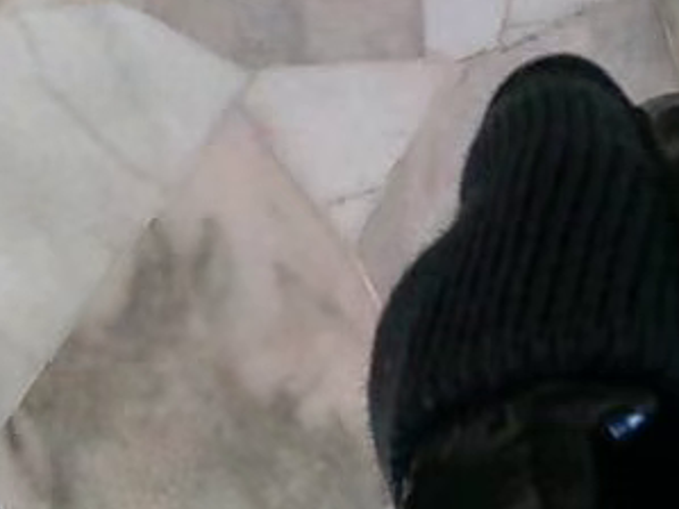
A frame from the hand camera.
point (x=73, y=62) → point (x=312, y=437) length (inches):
16.8
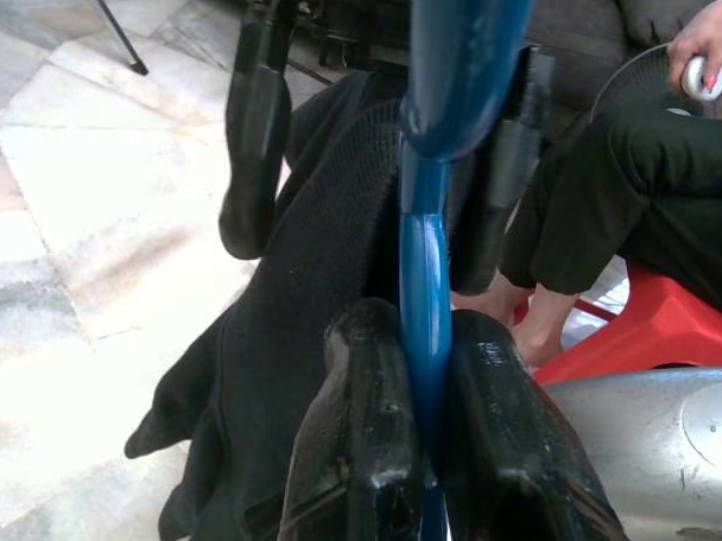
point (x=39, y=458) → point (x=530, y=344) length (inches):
31.6
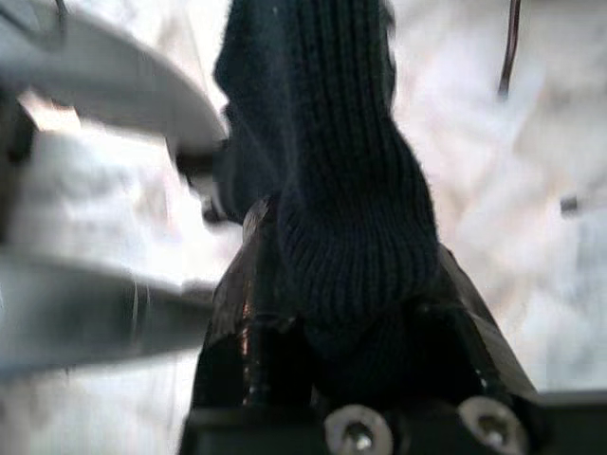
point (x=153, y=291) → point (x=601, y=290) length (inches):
35.1
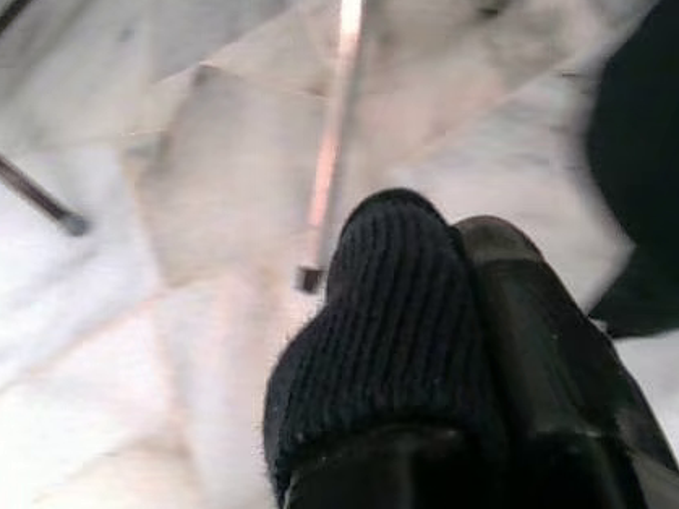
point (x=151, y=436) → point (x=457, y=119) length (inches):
20.3
